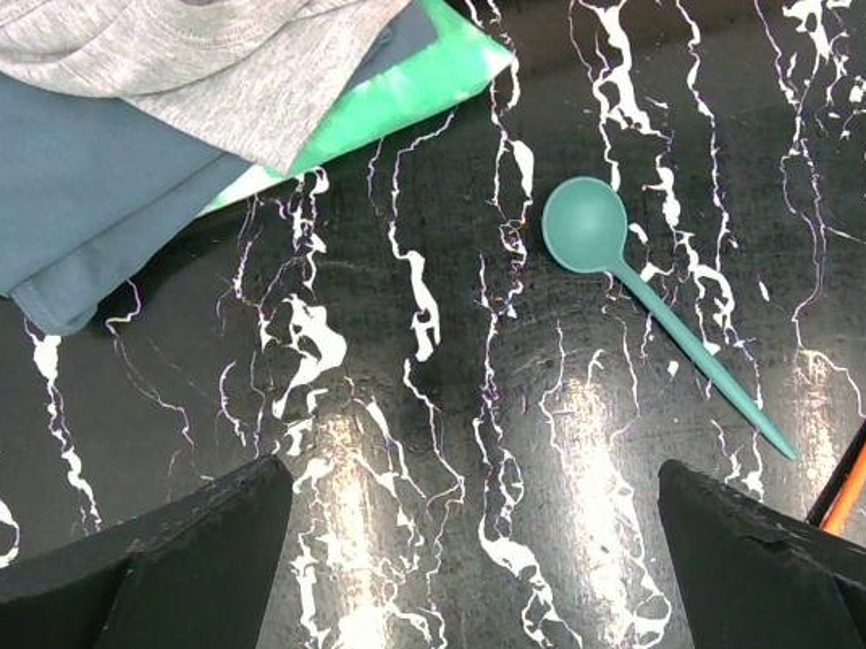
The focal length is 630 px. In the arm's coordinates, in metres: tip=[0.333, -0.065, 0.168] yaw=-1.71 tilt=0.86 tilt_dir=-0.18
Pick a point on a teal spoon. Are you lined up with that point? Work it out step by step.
Teal spoon: at (584, 217)
Where the gripper would land, going straight down: (463, 429)
Gap right in the picture: about 0.054 m
Gap up in the picture: about 0.100 m
Picture right, in the arm's axes = (cos(yaw), sin(yaw)) = (cos(-1.71), sin(-1.71)) = (-0.139, -0.990)
Picture up, in the arm's axes = (-sin(yaw), cos(yaw)) = (0.990, -0.139)
Move = gap right * picture right + gap up * picture up = 0.054 * (-0.139, -0.990) + 0.100 * (0.990, -0.139) = (0.091, -0.067) m
New position = tip + move = (0.333, -0.065) + (0.091, -0.067) = (0.424, -0.132) m
Distance to move = sqrt(0.091^2 + (-0.067)^2) = 0.113 m
Lined up (within 0.02 m)? 0.113 >= 0.02, so no
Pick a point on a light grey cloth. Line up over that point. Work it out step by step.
Light grey cloth: at (243, 73)
Where the gripper would land, going straight down: (463, 429)
Gap right in the picture: about -0.091 m
Gap up in the picture: about 0.144 m
Picture right, in the arm's axes = (cos(yaw), sin(yaw)) = (cos(-1.71), sin(-1.71)) = (-0.139, -0.990)
Picture up, in the arm's axes = (-sin(yaw), cos(yaw)) = (0.990, -0.139)
Move = gap right * picture right + gap up * picture up = -0.091 * (-0.139, -0.990) + 0.144 * (0.990, -0.139) = (0.155, 0.070) m
New position = tip + move = (0.333, -0.065) + (0.155, 0.070) = (0.488, 0.005) m
Distance to move = sqrt(0.155^2 + 0.070^2) = 0.170 m
Lined up already (within 0.02 m)? 0.170 >= 0.02, so no
